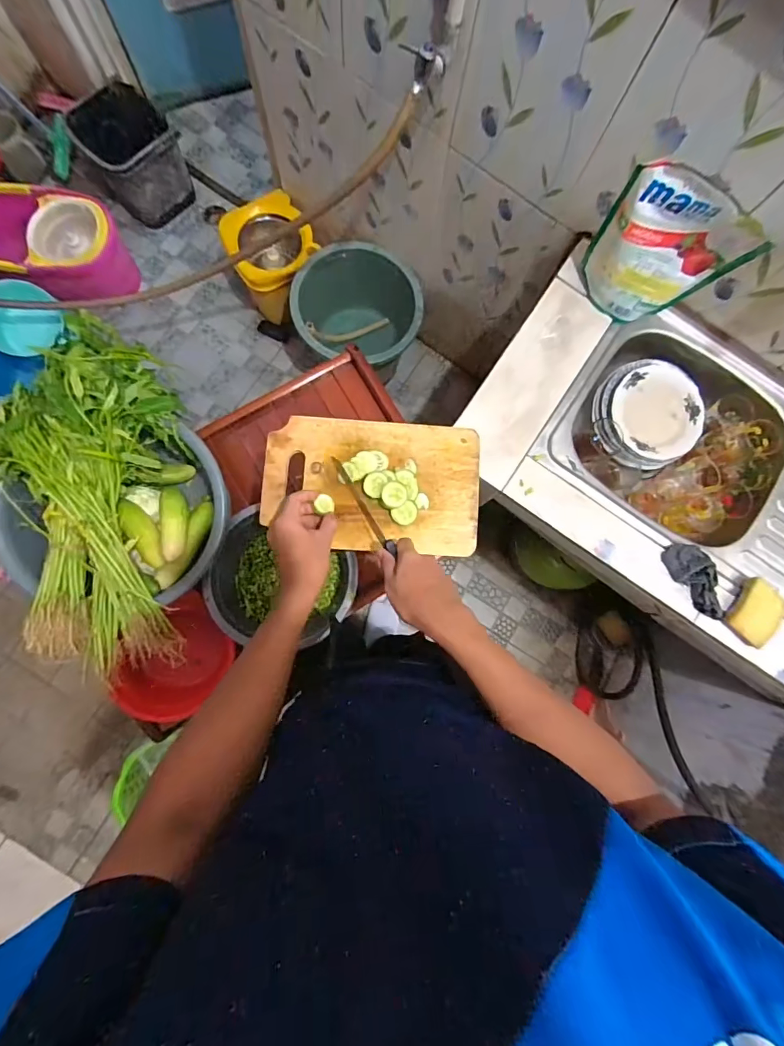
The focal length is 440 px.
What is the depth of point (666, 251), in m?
0.65
